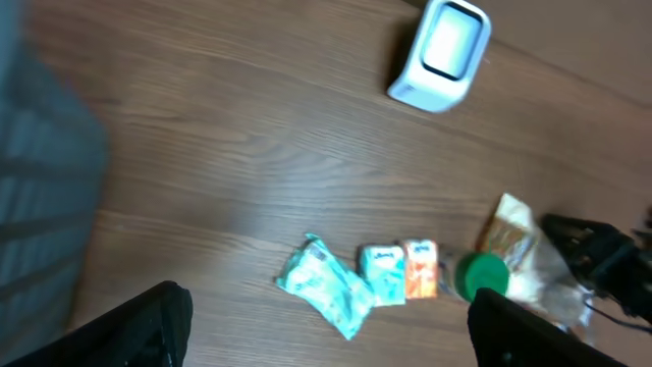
> Could you tell me whether the teal packet at pixel (316, 278) would fit into a gap 100 millimeters wide? Answer yes or no.
Yes
> What is the distance between the camera and the snack bag at pixel (420, 248) (millimetres)? Answer in a sentence.
The camera sees the snack bag at pixel (420, 248) at a depth of 444 millimeters.
> Longest side of the snack bag at pixel (420, 248) — how long (millimetres)? Answer in a sentence.
The true length of the snack bag at pixel (420, 248), not its pixel size, is 78 millimeters.
> Report the depth value at the teal packet at pixel (316, 278). (Unit: millimetres) Answer in a sentence.
From the viewpoint of this photo, the teal packet at pixel (316, 278) is 406 millimeters away.
> Between the snack bag at pixel (420, 248) and the teal packet at pixel (316, 278), what's the distance (millimetres)? Answer in a sentence.
A string stretched from the snack bag at pixel (420, 248) to the teal packet at pixel (316, 278) would measure 146 millimeters.
